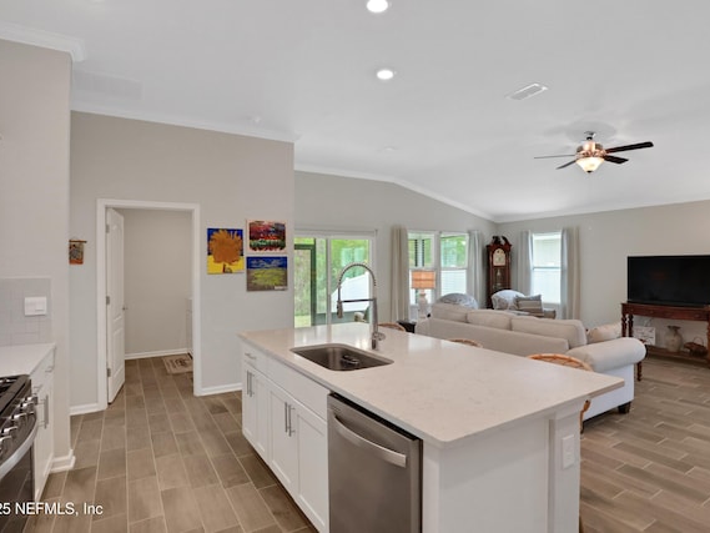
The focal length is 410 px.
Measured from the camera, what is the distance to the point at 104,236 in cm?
415

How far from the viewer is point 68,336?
118 inches

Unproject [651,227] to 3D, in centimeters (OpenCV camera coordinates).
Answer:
(497, -65, 672)

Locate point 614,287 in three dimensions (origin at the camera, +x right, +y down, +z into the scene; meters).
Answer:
(4.66, 0.38, 7.21)

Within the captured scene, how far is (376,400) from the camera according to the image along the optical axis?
1628 mm

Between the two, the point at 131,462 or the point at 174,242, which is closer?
the point at 131,462

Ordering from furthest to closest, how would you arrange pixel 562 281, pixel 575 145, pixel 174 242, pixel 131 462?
pixel 562 281 > pixel 174 242 > pixel 575 145 > pixel 131 462

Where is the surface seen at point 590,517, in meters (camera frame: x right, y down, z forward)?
(1.37, 1.45, 2.34)

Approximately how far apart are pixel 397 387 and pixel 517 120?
12.6 feet

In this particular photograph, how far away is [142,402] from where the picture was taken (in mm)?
4348

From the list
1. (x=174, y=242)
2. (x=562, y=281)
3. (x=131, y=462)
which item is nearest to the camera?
(x=131, y=462)

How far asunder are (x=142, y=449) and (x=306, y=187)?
14.5 feet

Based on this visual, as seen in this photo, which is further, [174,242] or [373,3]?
[174,242]

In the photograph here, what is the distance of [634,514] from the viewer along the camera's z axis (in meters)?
2.36

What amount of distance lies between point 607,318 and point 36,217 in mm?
8184

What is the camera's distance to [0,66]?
2833 millimetres

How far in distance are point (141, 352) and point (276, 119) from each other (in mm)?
4285

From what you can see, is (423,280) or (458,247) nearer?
(423,280)

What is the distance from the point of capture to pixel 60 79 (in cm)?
297

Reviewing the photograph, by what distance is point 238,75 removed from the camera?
355 cm

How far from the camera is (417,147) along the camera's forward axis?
5664mm

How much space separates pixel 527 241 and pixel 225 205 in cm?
647

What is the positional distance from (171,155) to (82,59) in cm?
129
